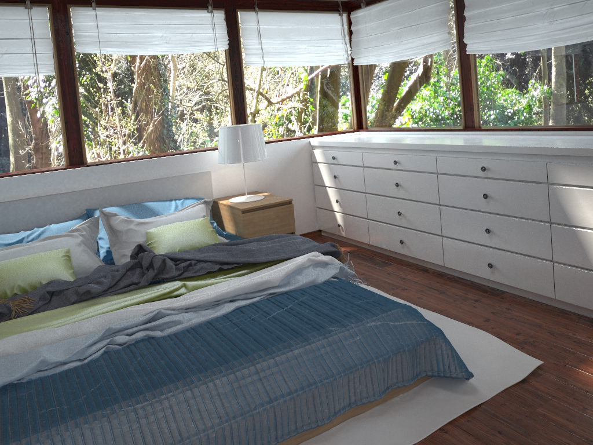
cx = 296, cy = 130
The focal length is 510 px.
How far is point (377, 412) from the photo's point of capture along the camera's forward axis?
6.37ft

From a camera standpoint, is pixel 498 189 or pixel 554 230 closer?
pixel 554 230

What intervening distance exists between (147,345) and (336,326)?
769mm

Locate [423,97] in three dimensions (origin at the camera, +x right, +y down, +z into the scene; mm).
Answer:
(1098, -286, 4363)

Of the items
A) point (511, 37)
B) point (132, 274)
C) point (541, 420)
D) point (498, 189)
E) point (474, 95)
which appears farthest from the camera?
point (474, 95)

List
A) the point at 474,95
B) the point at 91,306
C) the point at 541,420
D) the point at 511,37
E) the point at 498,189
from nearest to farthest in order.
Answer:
the point at 541,420
the point at 91,306
the point at 498,189
the point at 511,37
the point at 474,95

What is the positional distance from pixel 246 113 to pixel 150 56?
95 cm

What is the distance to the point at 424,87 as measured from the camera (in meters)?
4.34

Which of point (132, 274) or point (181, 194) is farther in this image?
point (181, 194)

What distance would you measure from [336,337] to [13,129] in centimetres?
278

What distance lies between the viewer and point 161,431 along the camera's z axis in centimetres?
158

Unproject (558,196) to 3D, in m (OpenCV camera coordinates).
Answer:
(1.37, 0.34, 2.64)

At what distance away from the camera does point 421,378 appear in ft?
6.88

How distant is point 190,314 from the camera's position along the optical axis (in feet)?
7.35

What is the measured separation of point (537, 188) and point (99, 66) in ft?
10.2

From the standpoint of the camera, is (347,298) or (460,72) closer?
(347,298)

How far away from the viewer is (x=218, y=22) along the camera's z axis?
4.32m

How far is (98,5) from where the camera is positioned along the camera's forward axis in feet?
12.6

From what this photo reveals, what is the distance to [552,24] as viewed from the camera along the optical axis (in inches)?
126

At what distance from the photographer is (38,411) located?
164 cm

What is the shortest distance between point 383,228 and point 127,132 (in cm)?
212

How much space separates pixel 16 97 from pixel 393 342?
3020 millimetres

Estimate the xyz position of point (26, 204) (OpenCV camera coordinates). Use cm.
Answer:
(-183, 50, 344)
